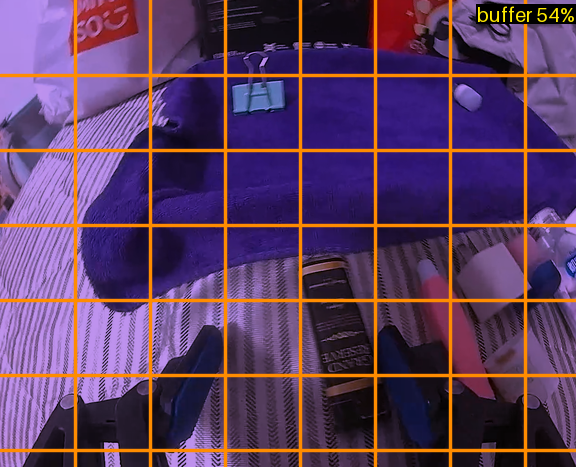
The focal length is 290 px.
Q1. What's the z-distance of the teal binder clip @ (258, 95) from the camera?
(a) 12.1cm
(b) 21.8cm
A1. b

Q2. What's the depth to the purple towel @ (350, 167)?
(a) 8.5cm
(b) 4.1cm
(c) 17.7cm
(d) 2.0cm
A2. c

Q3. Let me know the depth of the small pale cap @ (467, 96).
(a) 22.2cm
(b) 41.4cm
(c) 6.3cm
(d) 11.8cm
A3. a

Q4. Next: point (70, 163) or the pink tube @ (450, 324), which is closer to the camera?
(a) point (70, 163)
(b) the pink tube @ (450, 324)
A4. b

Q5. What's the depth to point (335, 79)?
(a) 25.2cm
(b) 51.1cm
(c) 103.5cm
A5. a

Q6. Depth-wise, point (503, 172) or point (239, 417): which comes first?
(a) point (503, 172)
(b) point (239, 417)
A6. b

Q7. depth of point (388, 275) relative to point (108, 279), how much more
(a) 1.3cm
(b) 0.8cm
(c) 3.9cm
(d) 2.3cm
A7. d

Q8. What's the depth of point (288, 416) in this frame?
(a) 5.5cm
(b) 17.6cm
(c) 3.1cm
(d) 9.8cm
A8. d

